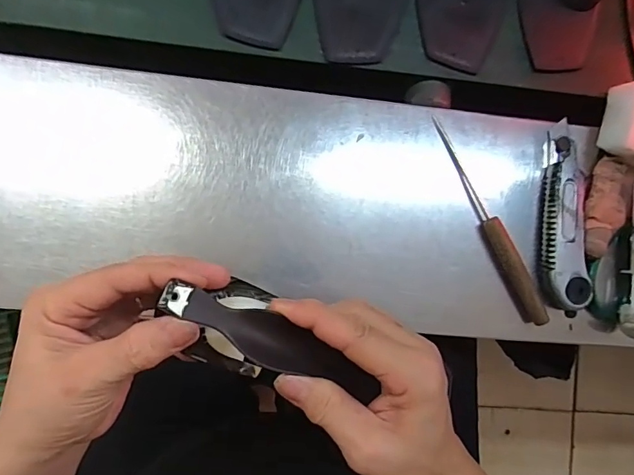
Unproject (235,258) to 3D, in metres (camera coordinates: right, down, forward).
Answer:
(-0.066, 0.018, 0.375)

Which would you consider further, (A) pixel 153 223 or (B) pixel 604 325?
(B) pixel 604 325

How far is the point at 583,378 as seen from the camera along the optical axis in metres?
1.353

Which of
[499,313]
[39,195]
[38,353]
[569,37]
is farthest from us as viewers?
[569,37]

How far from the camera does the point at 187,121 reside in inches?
15.15

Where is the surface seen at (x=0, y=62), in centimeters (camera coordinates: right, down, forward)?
(-24.6, -13.4, 37.5)

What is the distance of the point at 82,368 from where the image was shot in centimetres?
21.5

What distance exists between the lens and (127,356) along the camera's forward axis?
211mm

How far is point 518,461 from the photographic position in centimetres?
119.4

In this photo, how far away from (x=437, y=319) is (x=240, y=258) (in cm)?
17.6

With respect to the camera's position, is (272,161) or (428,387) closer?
(428,387)

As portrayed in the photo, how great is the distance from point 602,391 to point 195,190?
140.0 cm

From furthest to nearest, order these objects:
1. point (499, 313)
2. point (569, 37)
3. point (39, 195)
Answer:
1. point (569, 37)
2. point (499, 313)
3. point (39, 195)

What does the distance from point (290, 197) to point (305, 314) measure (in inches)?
6.52

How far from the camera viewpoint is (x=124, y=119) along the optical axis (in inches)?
14.85

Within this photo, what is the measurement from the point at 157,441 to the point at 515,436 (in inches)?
45.82

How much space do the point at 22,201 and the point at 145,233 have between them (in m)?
0.093

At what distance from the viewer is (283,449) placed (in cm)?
35.0

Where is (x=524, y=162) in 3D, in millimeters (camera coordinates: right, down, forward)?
(185, -65, 410)

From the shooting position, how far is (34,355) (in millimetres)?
226

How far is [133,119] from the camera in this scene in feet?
1.241

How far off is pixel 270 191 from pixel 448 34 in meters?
0.222

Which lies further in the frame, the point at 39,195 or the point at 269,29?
the point at 269,29
